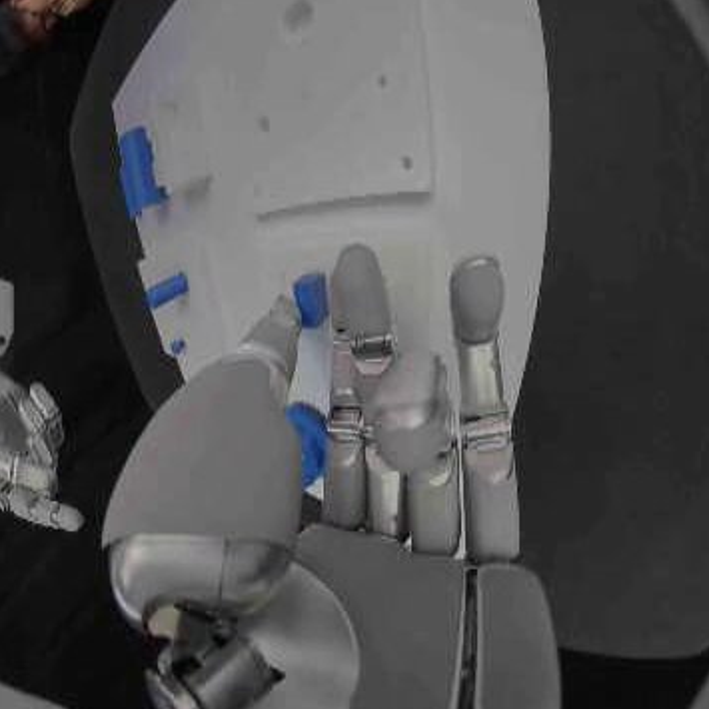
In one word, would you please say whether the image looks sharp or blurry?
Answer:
Blurry
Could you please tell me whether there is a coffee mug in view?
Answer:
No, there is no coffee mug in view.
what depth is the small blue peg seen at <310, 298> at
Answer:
0.138 meters
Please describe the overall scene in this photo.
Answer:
A grey and metallic robotic hand reaches over a pale board that holds several blue pieces, with one of them by its thumb and a finger. The board rests on a dark surface, and part of another robotic hand is visible at the left edge.
